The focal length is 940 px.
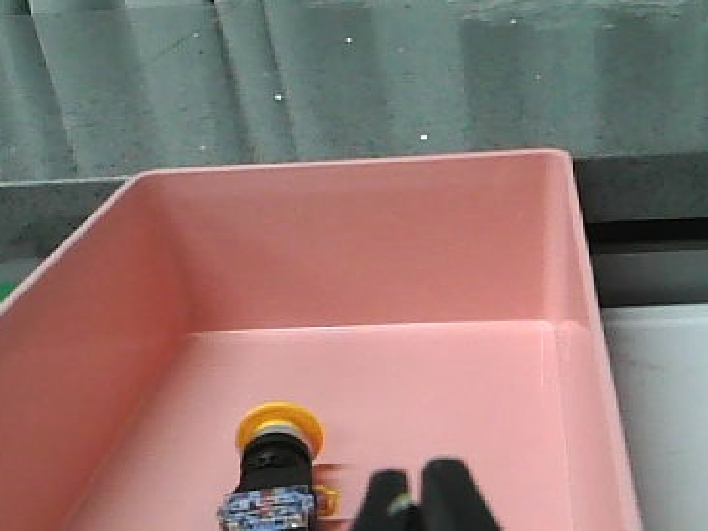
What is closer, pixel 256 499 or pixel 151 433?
pixel 256 499

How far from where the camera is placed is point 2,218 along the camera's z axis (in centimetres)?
57.0

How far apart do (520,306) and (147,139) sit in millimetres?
259

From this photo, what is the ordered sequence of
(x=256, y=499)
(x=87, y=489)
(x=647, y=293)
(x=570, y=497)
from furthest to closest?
(x=647, y=293) > (x=87, y=489) > (x=570, y=497) > (x=256, y=499)

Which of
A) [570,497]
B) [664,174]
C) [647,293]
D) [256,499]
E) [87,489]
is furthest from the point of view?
[647,293]

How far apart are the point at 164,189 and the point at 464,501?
451 millimetres

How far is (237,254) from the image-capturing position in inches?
21.41

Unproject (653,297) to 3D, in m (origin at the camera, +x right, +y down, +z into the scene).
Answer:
(0.176, 0.019, 0.549)

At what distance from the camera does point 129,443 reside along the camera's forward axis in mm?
466

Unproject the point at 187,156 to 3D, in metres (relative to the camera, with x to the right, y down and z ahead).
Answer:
(-0.099, -0.065, 0.577)

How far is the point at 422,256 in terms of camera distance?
1.742 ft

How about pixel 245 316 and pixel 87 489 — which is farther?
pixel 245 316

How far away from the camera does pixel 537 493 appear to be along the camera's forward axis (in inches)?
15.81

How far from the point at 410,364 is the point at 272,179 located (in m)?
0.126

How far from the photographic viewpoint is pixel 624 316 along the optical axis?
53.6cm

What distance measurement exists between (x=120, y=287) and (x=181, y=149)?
5.09 inches

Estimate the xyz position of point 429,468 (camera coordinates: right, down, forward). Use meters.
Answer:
(0.009, 0.023, 0.108)

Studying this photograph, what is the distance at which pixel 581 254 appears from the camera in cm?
39.6

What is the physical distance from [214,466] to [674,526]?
0.674 feet

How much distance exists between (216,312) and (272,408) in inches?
5.91

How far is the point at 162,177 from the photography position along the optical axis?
0.527 meters

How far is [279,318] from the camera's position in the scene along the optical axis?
558mm

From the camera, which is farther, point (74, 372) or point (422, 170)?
point (422, 170)
